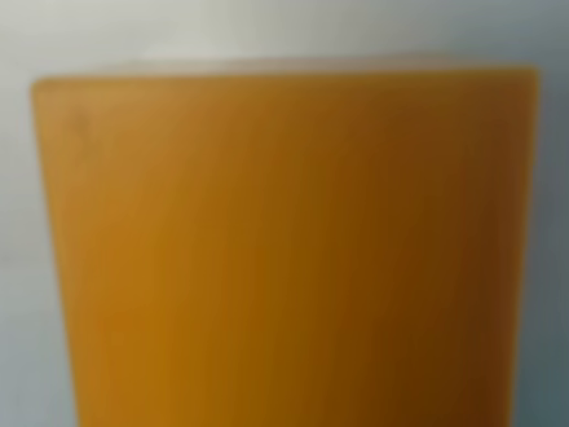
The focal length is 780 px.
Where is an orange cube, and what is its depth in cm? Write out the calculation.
Position in the image: (289, 242)
Edge pixels: (62, 292), (518, 281)
Size in the image = sqrt((518 - 62)^2 + (292 - 281)^2) = 456 px
Real size ≈ 4.6 cm
Distance from the camera = focal length * real size / size in the image = 780 * 4.6 / 456 = 7.9 cm
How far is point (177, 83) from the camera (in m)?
0.071
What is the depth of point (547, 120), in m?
0.110
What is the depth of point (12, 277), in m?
0.125
